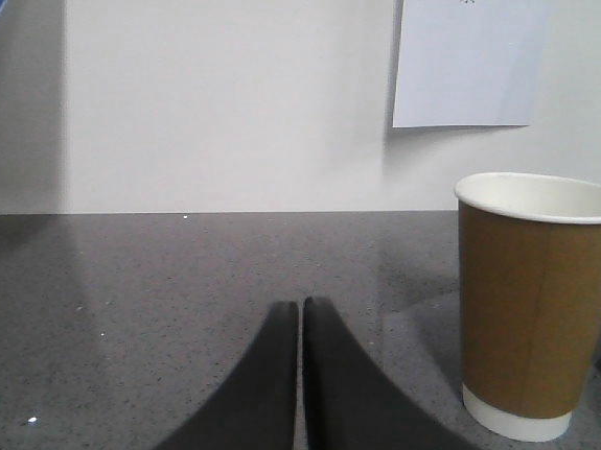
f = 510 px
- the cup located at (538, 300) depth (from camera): 10 inches
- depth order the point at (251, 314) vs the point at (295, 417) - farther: The point at (251, 314)
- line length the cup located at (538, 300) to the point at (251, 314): 9 inches
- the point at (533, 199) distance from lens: 12 inches
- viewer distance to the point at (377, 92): 25 inches
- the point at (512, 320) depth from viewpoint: 10 inches
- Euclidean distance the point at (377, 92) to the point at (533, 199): 14 inches
